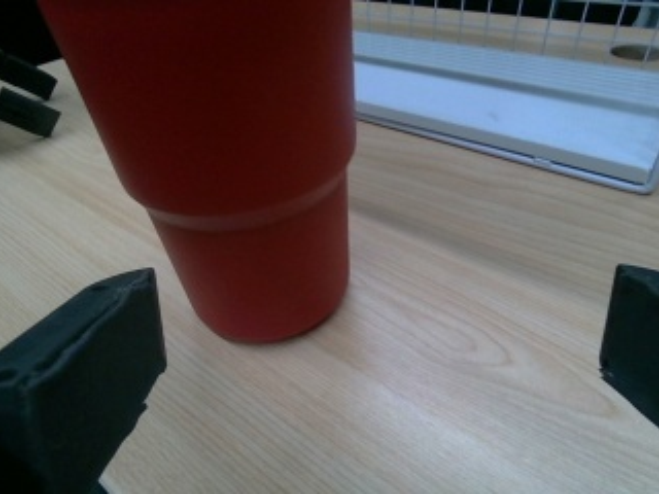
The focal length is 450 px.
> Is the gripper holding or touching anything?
No, its dark jaws are open and don't appear to be holding anything.
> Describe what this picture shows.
A red tumbler-like cup stands on a light wooden surface near a white wire rack or basket, with the dark jaws of a gripper at the left and right edges.
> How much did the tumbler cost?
Can't tell from the photo.
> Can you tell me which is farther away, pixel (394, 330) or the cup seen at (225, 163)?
Pixel (394, 330).
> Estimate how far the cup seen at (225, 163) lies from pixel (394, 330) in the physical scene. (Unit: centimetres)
Approx. 10.0 centimeters.
